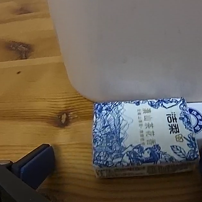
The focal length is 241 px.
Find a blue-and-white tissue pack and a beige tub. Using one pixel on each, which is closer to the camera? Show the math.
Blue-and-white tissue pack: pixel (144, 137), depth ~ 14.2 cm
Beige tub: pixel (193, 21), depth ~ 11.3 cm
Comparison: 11.3 < 14.2
Closer: beige tub
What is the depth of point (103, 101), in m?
0.17
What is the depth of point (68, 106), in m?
0.19
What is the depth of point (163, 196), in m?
0.14
